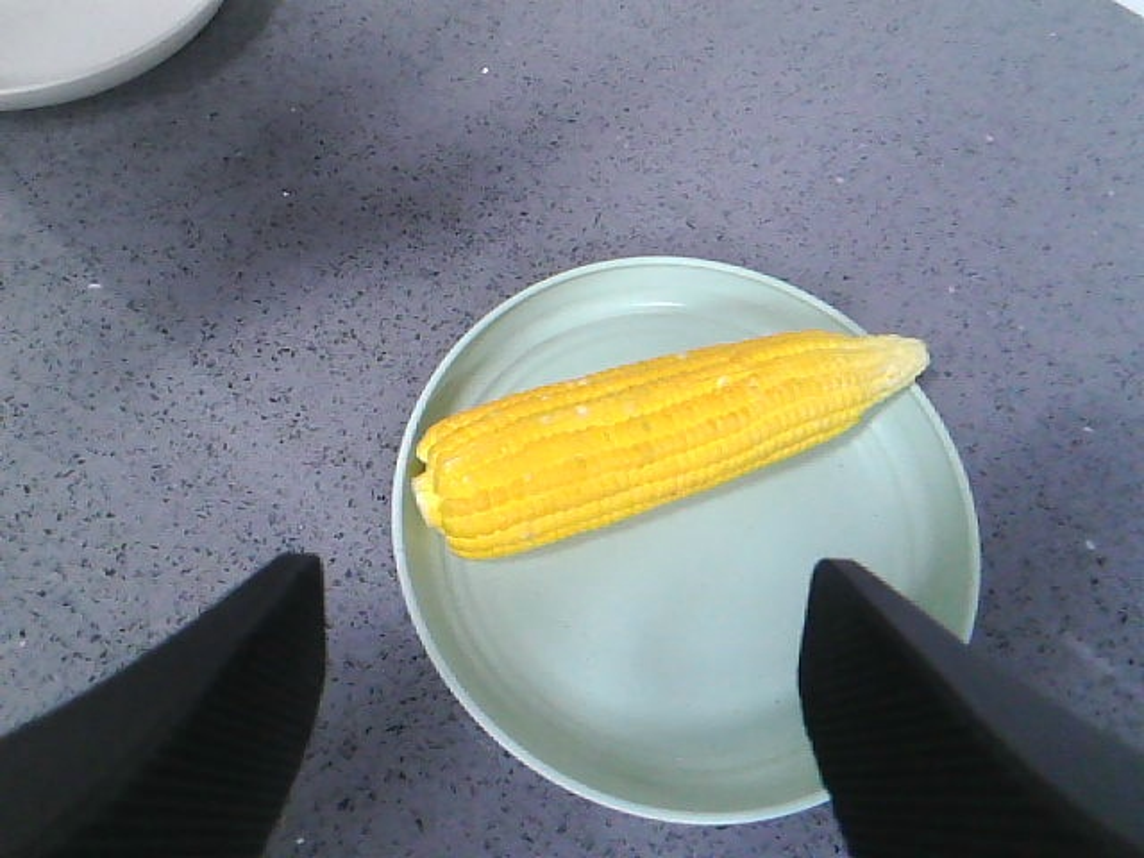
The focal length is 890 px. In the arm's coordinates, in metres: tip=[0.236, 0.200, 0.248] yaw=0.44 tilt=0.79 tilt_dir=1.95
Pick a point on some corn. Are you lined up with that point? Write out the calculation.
Corn: pixel (529, 469)
Where the gripper would land, going straight down: (523, 710)
Offset right in the picture ≈ -0.002 m
Offset up in the picture ≈ 0.067 m
Picture right, in the arm's axes = (cos(yaw), sin(yaw)) = (cos(0.44), sin(0.44)) = (0.905, 0.426)
Picture up, in the arm's axes = (-sin(yaw), cos(yaw)) = (-0.426, 0.905)
Move = offset right × picture right + offset up × picture up = -0.002 × (0.905, 0.426) + 0.067 × (-0.426, 0.905) = (-0.030, 0.060) m
New position = tip + move = (0.236, 0.200) + (-0.030, 0.060) = (0.206, 0.260) m
Distance to move = √((-0.030)² + 0.060²) = 0.067 m
Lined up (within 0.02 m)? 0.067 ≥ 0.02, so no
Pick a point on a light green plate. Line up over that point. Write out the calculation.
Light green plate: pixel (626, 653)
Where the gripper would land, going straight down: (523, 710)
Offset right in the picture ≈ 0.033 m
Offset up in the picture ≈ 0.019 m
Picture right, in the arm's axes = (cos(yaw), sin(yaw)) = (cos(0.44), sin(0.44)) = (0.905, 0.426)
Picture up, in the arm's axes = (-sin(yaw), cos(yaw)) = (-0.426, 0.905)
Move = offset right × picture right + offset up × picture up = 0.033 × (0.905, 0.426) + 0.019 × (-0.426, 0.905) = (0.022, 0.031) m
New position = tip + move = (0.236, 0.200) + (0.022, 0.031) = (0.258, 0.231) m
Distance to move = √(0.022² + 0.031²) = 0.038 m
Lined up to begin with (within 0.02 m)? 0.038 ≥ 0.02, so no
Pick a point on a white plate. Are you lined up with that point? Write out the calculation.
White plate: pixel (65, 49)
Where the gripper would land, going straight down: (523, 710)
Offset right in the picture ≈ -0.202 m
Offset up in the picture ≈ 0.264 m
Picture right, in the arm's axes = (cos(yaw), sin(yaw)) = (cos(0.44), sin(0.44)) = (0.905, 0.426)
Picture up, in the arm's axes = (-sin(yaw), cos(yaw)) = (-0.426, 0.905)
Move = offset right × picture right + offset up × picture up = -0.202 × (0.905, 0.426) + 0.264 × (-0.426, 0.905) = (-0.295, 0.153) m
New position = tip + move = (0.236, 0.200) + (-0.295, 0.153) = (-0.059, 0.353) m
Distance to move = √((-0.295)² + 0.153²) = 0.332 m
Lined up (within 0.02 m)? 0.332 ≥ 0.02, so no
